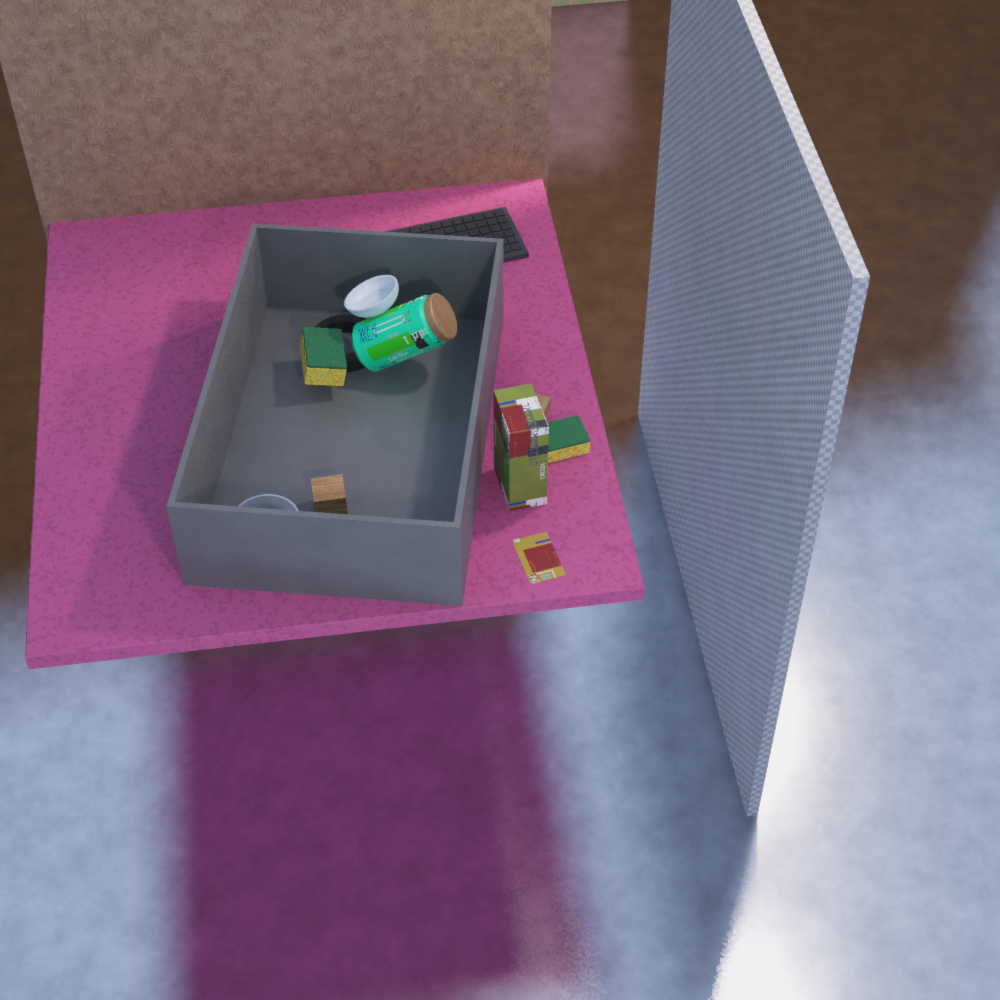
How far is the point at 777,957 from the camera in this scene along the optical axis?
2763mm

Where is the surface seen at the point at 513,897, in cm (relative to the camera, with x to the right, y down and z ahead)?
(2.2, 66.0, 283.6)

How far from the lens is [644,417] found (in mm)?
3503

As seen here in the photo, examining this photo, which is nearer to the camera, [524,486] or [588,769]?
[524,486]

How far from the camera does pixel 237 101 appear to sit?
2.85m

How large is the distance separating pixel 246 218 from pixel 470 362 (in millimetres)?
539

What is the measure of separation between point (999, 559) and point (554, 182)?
56.80 inches

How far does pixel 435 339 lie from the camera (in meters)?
2.62

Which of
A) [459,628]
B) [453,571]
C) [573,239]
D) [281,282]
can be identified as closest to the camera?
[453,571]

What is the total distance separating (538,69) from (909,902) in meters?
1.52

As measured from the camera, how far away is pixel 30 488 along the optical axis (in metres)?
3.45

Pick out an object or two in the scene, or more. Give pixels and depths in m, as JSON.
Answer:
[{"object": "box", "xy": [520, 446], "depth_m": 2.429}]

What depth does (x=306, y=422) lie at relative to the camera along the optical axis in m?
2.65

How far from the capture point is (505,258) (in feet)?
9.49

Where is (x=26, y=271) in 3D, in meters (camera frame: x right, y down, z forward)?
(-1.078, -0.520, 3.886)

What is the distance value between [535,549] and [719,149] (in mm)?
687

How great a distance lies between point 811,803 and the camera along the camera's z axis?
9.688 ft

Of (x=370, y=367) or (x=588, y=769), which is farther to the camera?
(x=588, y=769)
